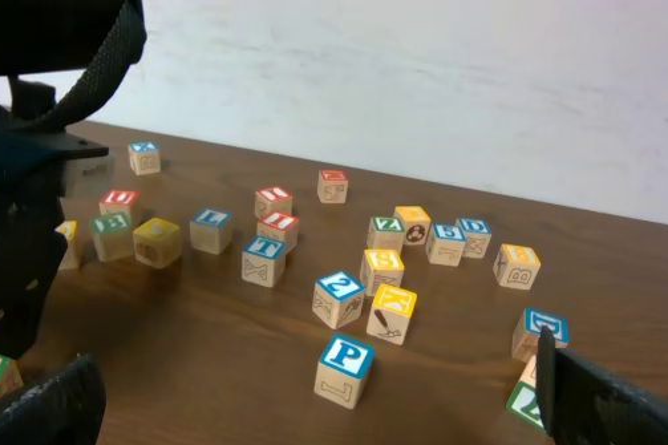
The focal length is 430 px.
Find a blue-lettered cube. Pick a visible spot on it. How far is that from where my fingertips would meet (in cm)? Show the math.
Where the fingertips would meet: pixel (316, 395), depth ≈ 9.5 cm
Blue-lettered cube: pixel (263, 254), depth ≈ 36.3 cm
Forward = object depth − fingertip depth = 36.3 − 9.5 = 26.8 cm
Right of the fingertips ≈ -4.5 cm
Down from the fingertips ≈ -2.1 cm
Straight-line distance = √(forward² + right² + down²) = √(26.8² + (-4.5)² + (-2.1)²) = 27.3 cm
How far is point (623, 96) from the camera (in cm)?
51.0
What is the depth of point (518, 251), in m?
0.408
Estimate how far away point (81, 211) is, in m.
0.451
